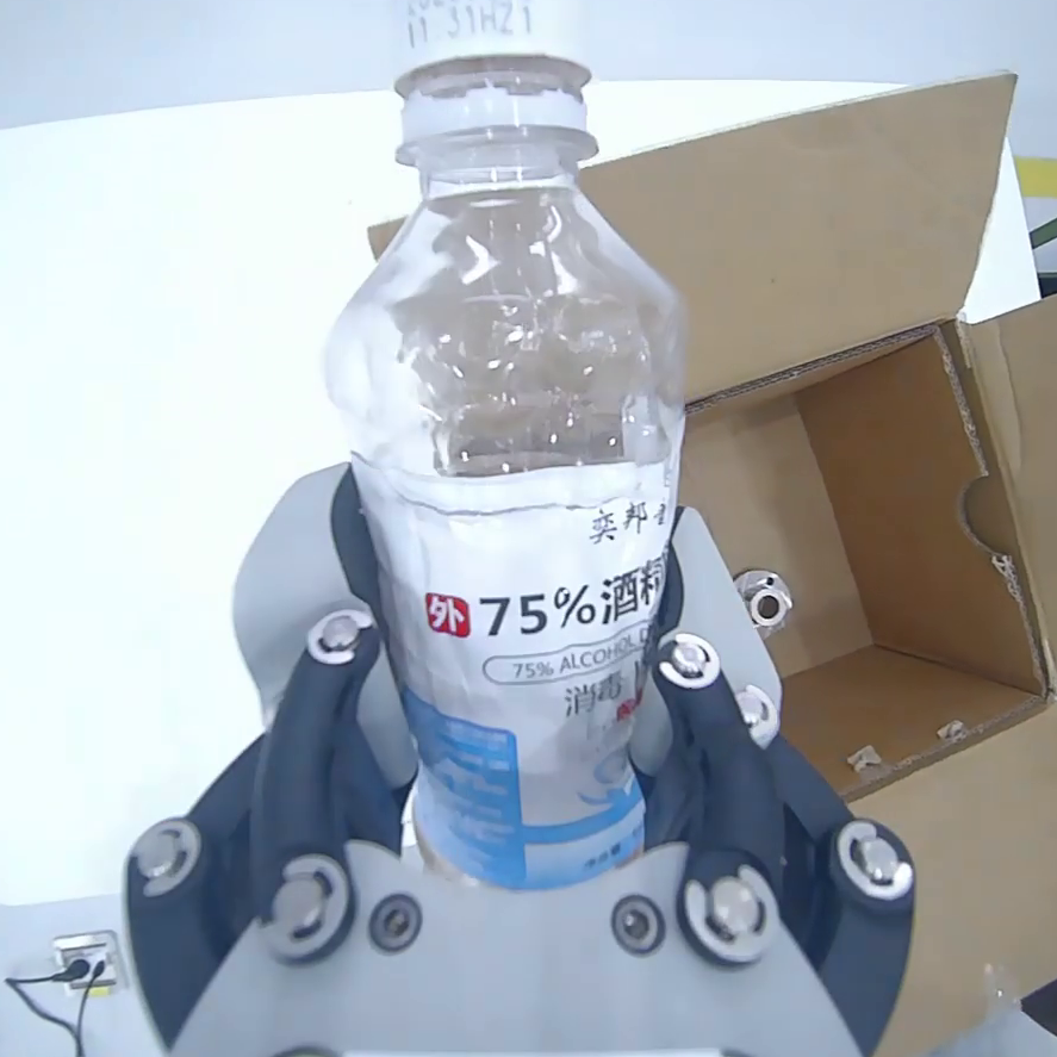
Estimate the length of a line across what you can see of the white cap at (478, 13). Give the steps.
Real size ≈ 2.6 cm
Opposite edges: (396, 18), (579, 8)
Size in pixels = √((579 - 396)² + (18 - 8)²) = 183 px
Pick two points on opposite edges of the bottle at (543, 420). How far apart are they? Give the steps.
Real size ≈ 5.5 cm
Opposite edges: (344, 418), (682, 423)
Size in pixels = √((682 - 344)² + (423 - 418)²) = 338 px
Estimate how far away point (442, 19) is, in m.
0.07
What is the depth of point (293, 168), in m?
0.39
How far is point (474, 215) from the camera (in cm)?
8.4
